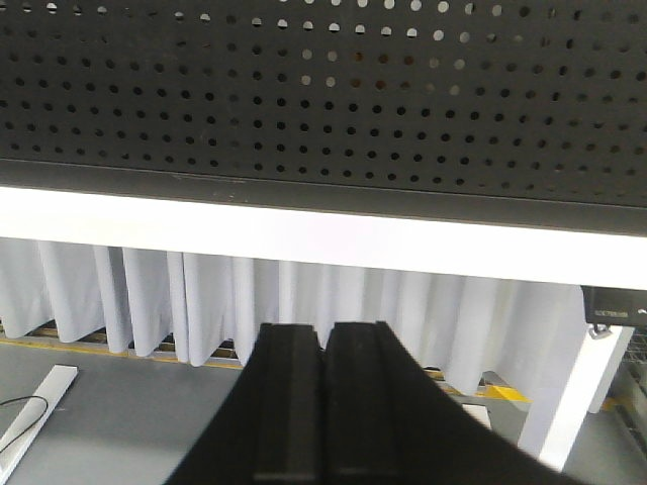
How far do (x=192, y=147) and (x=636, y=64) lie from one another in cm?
29.2

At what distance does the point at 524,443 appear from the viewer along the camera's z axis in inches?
33.11

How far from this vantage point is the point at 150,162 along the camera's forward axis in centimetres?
36.2

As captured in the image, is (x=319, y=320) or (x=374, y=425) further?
(x=319, y=320)

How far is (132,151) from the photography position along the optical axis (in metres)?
0.358

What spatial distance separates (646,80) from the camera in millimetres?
316

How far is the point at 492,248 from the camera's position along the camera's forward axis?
35.9 cm

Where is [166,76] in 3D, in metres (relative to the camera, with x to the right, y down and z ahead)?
(-0.103, -0.099, 0.330)

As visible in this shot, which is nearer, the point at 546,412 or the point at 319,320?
the point at 546,412

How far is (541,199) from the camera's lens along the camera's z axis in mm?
360

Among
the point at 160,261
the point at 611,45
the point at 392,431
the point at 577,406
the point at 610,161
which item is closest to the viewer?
the point at 392,431

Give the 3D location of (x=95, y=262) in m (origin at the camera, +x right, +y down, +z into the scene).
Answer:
(-0.558, 0.086, 1.236)

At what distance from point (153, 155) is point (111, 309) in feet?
3.502

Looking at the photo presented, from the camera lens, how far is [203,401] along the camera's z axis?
4.209ft

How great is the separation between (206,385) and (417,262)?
1113 millimetres

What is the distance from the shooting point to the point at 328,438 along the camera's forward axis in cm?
7.5

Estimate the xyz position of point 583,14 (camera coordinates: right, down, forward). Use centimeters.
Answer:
(15.5, -12.7, 30.0)

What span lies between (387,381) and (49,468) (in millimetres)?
1279

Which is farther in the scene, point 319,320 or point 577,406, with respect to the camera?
point 319,320

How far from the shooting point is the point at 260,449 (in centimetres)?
7.2

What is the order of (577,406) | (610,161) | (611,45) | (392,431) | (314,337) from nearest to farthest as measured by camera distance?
(392,431) → (314,337) → (611,45) → (610,161) → (577,406)

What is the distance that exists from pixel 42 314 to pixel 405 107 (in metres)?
1.433

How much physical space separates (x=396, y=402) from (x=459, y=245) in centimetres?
29.4
